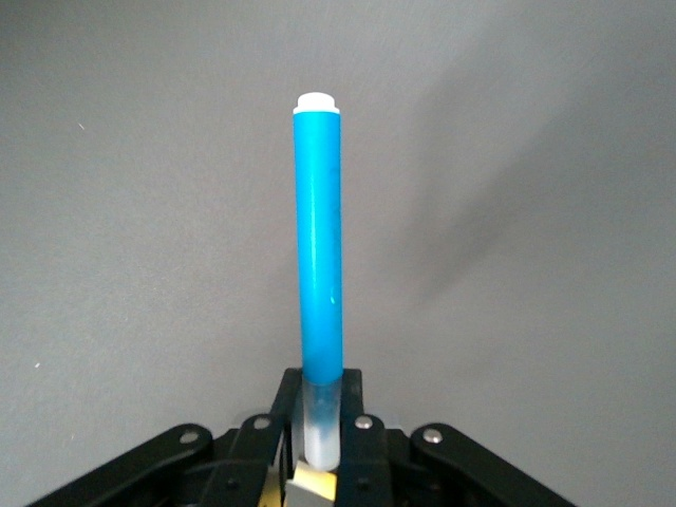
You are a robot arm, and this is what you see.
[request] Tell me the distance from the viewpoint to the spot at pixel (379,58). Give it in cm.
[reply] Approximately 25.4 cm.
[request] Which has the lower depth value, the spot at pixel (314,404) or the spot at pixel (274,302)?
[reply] The spot at pixel (314,404).
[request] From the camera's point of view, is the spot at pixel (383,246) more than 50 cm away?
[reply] No.
